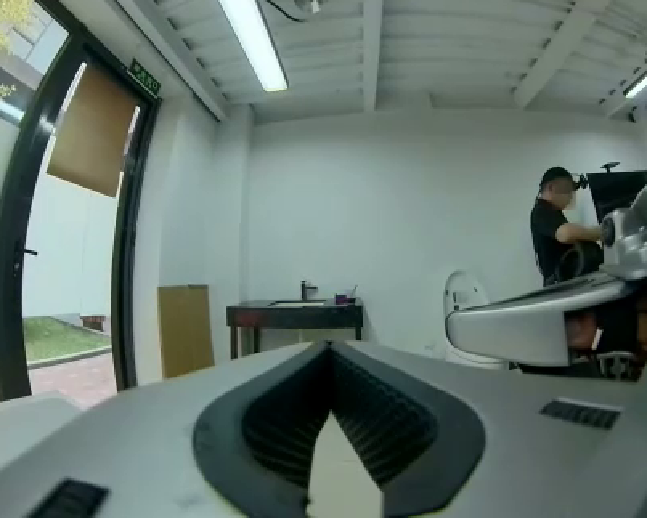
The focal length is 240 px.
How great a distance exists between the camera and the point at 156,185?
159.3cm

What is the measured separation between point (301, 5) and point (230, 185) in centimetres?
163.2

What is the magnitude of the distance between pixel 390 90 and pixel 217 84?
1812mm

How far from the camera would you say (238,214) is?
2.13 metres

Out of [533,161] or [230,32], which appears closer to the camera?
[230,32]

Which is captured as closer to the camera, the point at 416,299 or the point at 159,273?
the point at 159,273

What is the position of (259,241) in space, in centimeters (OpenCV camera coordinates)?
(-61.6, -16.1, 228.0)

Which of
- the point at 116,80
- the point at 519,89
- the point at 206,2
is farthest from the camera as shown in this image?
the point at 519,89

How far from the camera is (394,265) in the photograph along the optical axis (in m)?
2.11

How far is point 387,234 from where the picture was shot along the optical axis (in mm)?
2126

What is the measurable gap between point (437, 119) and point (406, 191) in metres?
0.91

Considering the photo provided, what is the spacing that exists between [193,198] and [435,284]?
2.26 metres

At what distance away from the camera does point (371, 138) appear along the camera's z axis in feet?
7.18

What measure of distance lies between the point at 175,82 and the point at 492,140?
10.154ft

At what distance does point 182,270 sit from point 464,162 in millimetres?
2732

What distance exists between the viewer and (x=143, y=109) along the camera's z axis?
5.029 feet

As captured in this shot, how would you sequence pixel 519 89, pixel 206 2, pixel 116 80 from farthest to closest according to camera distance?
1. pixel 519 89
2. pixel 116 80
3. pixel 206 2

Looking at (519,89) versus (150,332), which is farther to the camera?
(519,89)

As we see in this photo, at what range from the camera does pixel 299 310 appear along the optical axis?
1.70 m

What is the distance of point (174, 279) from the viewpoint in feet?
5.54

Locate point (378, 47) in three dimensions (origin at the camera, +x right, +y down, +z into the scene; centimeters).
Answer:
(43.2, -160.4, 140.0)

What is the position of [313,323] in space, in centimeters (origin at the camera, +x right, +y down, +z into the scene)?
(-6.6, 44.6, 168.1)

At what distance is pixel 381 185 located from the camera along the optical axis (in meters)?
2.15
